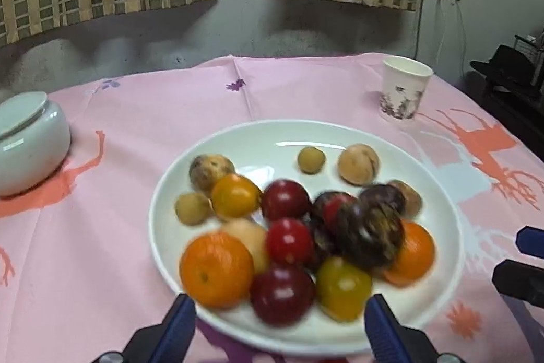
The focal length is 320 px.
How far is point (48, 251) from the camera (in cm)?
23.0
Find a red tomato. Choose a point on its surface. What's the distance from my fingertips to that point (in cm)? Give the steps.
Where the fingertips would meet: at (277, 299), depth ~ 13.1 cm
Red tomato: at (288, 235), depth ~ 19.8 cm
Ahead = object depth - fingertip depth = 19.8 - 13.1 = 6.7 cm
Right of the fingertips ~ 0.7 cm
Down from the fingertips ~ -2.2 cm
Distance = sqrt(ahead**2 + right**2 + down**2) = sqrt(6.7**2 + 0.7**2 + (-2.2)**2) = 7.1 cm
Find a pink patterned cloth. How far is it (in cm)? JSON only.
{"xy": [48, 278], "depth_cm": 21.2}
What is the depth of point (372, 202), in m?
0.194
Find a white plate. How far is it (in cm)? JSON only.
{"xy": [262, 151], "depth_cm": 32.6}
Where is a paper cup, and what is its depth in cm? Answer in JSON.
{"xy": [408, 78], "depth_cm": 36.2}
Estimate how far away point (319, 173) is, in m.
0.320
